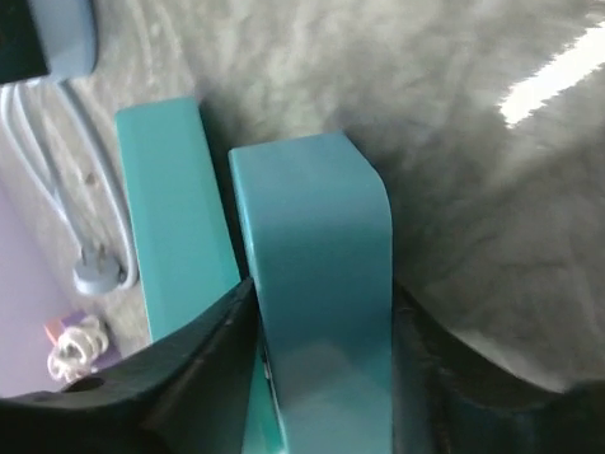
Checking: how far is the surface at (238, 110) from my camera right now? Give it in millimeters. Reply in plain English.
The surface at (238, 110) is at a depth of 185 mm.
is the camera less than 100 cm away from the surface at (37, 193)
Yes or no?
yes
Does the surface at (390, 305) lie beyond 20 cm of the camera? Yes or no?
no
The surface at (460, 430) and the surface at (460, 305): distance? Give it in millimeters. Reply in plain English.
The straight-line distance between the surface at (460, 430) and the surface at (460, 305) is 83 mm.
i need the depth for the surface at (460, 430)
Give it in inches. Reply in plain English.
From where the picture was taken, the surface at (460, 430) is about 2 in away.
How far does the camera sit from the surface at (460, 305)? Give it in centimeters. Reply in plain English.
From the lens, the surface at (460, 305) is about 13 cm away.
